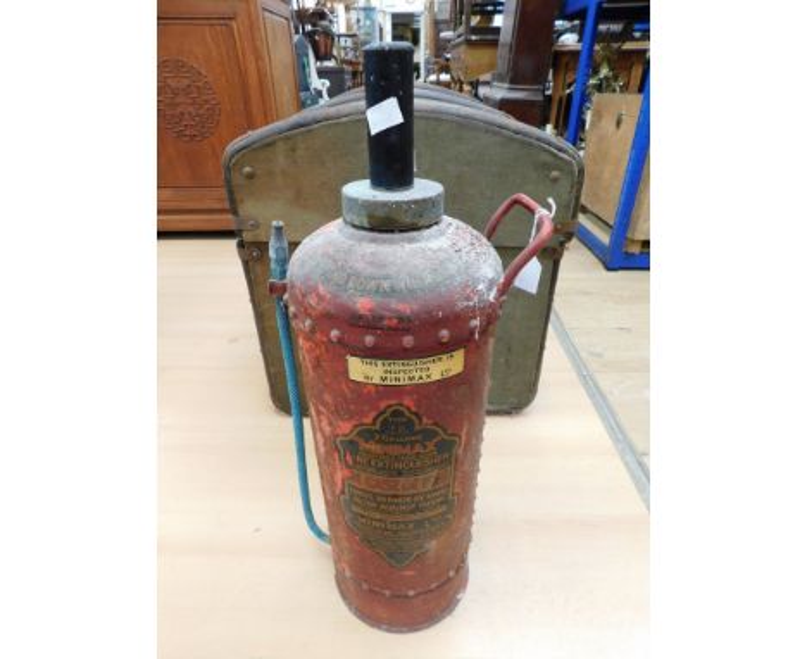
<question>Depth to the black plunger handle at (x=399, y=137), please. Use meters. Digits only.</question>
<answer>0.647</answer>
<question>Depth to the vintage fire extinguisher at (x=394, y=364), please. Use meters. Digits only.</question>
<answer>0.659</answer>
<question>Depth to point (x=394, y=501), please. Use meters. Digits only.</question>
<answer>0.751</answer>
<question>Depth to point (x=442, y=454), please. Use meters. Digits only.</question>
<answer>0.731</answer>
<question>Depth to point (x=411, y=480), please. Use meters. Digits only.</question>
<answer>0.734</answer>
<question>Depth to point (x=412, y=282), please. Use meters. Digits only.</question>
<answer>0.634</answer>
